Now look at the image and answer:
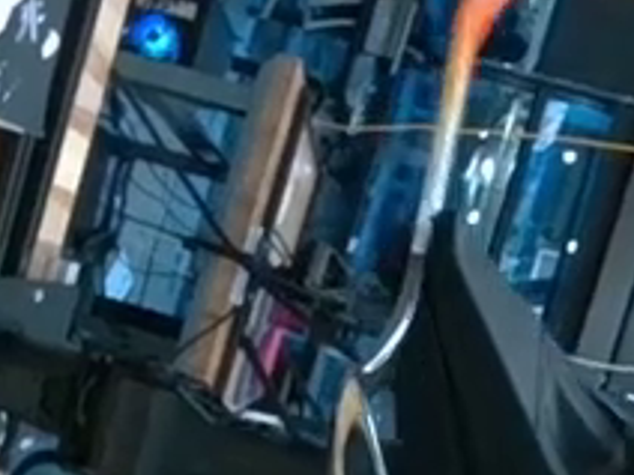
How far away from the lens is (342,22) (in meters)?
4.396

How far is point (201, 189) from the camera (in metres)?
3.101

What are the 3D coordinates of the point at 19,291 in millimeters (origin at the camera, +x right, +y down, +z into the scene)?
(-194, 36, 628)

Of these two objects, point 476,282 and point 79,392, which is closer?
point 476,282

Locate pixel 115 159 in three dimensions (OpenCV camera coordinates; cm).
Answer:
(-61.9, -23.1, 301.4)

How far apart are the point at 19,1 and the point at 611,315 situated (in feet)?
14.322

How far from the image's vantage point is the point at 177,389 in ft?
1.892

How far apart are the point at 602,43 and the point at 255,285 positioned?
3101 mm

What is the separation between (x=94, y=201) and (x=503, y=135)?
222.3 centimetres

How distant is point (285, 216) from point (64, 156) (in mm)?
1424

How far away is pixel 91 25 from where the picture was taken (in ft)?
2.170

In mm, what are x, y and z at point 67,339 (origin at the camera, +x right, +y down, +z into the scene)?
(-184, 75, 707)

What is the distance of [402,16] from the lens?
418.4 centimetres

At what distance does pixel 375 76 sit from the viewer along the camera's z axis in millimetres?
4257

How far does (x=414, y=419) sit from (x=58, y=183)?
23.44 inches

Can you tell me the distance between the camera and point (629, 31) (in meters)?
4.570

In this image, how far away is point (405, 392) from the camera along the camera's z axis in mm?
155

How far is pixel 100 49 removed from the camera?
0.733 m

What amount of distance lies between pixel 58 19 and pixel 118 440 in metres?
0.256
